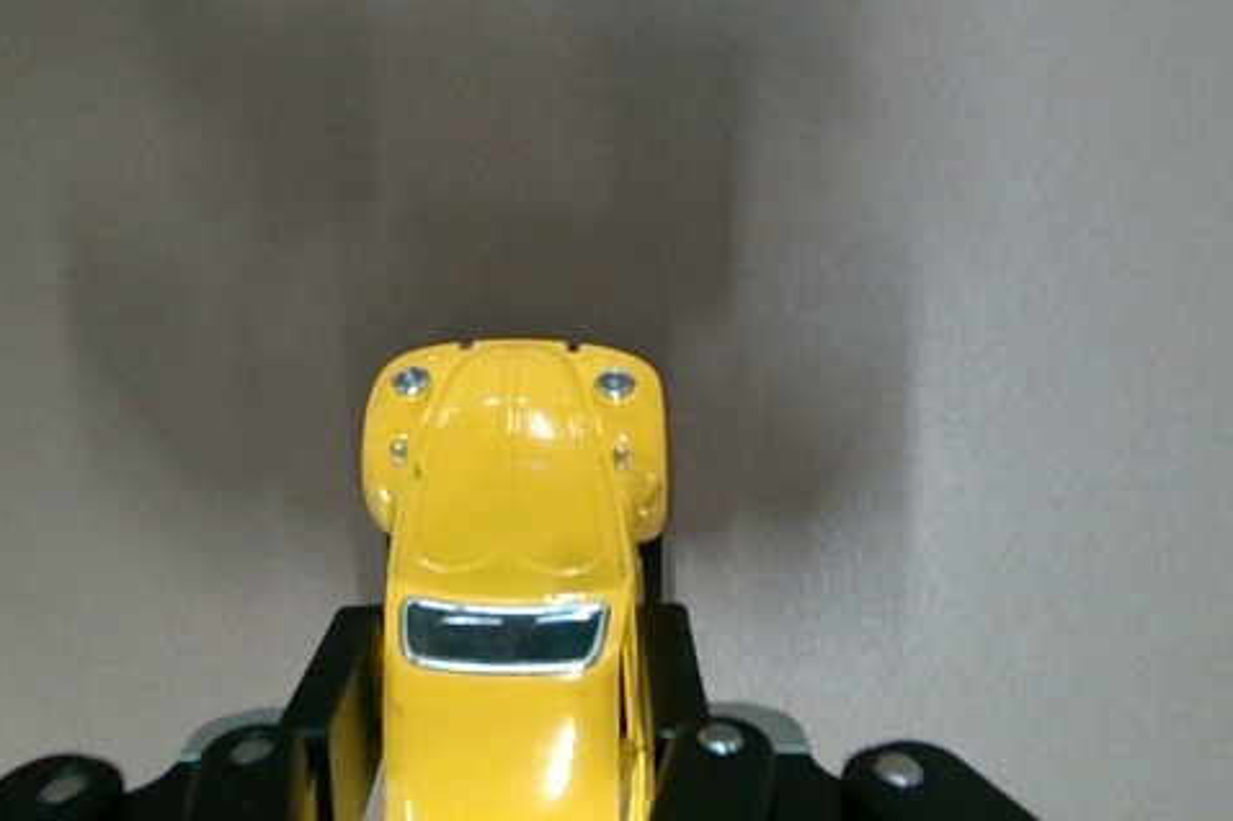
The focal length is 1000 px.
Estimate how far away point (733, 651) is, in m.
0.171
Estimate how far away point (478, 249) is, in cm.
16.5
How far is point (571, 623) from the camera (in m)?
0.132
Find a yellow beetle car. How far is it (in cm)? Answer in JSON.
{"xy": [512, 453], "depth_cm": 13.7}
